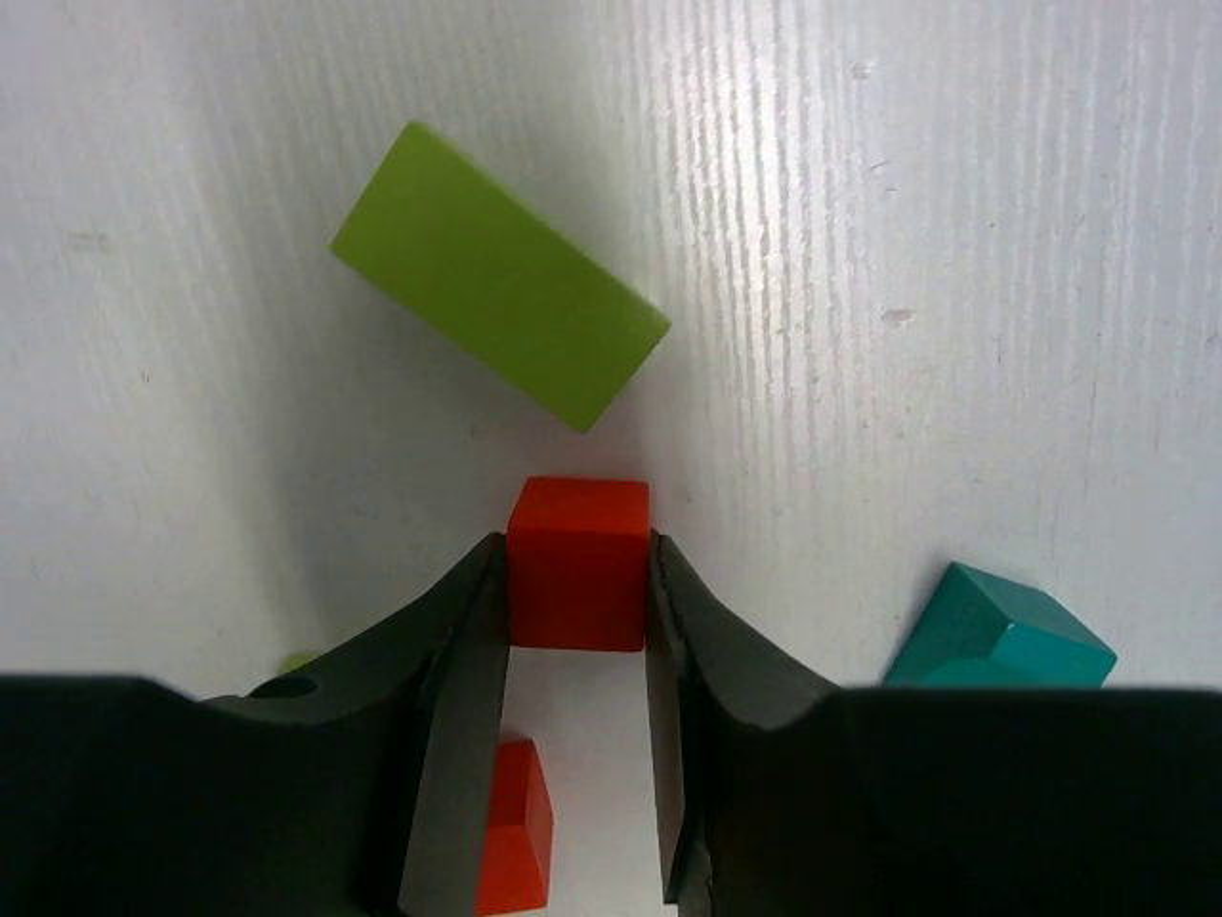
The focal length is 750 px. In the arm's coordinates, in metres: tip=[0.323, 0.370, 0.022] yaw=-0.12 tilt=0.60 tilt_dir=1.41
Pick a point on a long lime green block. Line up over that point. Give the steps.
Long lime green block: pixel (501, 304)
Going straight down, the gripper lands at: (579, 553)
Gap right in the image ≈ -0.011 m
Gap up in the image ≈ 0.050 m
Image right, in the arm's axes = (cos(yaw), sin(yaw)) = (cos(-0.12), sin(-0.12)) = (0.993, -0.120)
Image up, in the arm's axes = (-sin(yaw), cos(yaw)) = (0.120, 0.993)
Move = gap right × image right + gap up × image up = -0.011 × (0.993, -0.120) + 0.050 × (0.120, 0.993) = (-0.005, 0.051) m
Goal = tip + move = (0.323, 0.370) + (-0.005, 0.051) = (0.318, 0.421) m
Distance to move = √((-0.005)² + 0.051²) = 0.051 m
Lined up before the move (within 0.02 m)? 0.051 ≥ 0.02, so no
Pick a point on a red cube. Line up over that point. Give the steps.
Red cube: pixel (577, 574)
Going straight down, the gripper lands at: (579, 553)
Gap right in the image ≈ 0.000 m
Gap up in the image ≈ 0.003 m
Image right, in the arm's axes = (cos(yaw), sin(yaw)) = (cos(-0.12), sin(-0.12)) = (0.993, -0.120)
Image up, in the arm's axes = (-sin(yaw), cos(yaw)) = (0.120, 0.993)
Move = gap right × image right + gap up × image up = 0.000 × (0.993, -0.120) + 0.003 × (0.120, 0.993) = (0.000, 0.003) m
Goal = tip + move = (0.323, 0.370) + (0.000, 0.003) = (0.323, 0.373) m
Distance to move = √(0.000² + 0.003²) = 0.003 m
Lined up before the move (within 0.02 m)? 0.003 < 0.02, so yes
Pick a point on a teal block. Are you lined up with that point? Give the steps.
Teal block: pixel (997, 631)
Going straight down, the gripper lands at: (579, 553)
Gap right in the image ≈ 0.080 m
Gap up in the image ≈ -0.011 m
Image right, in the arm's axes = (cos(yaw), sin(yaw)) = (cos(-0.12), sin(-0.12)) = (0.993, -0.120)
Image up, in the arm's axes = (-sin(yaw), cos(yaw)) = (0.120, 0.993)
Move = gap right × image right + gap up × image up = 0.080 × (0.993, -0.120) + (-0.011) × (0.120, 0.993) = (0.078, -0.021) m
Goal = tip + move = (0.323, 0.370) + (0.078, -0.021) = (0.401, 0.349) m
Distance to move = √(0.078² + (-0.021)²) = 0.081 m
Lined up (within 0.02 m)? 0.081 ≥ 0.02, so no
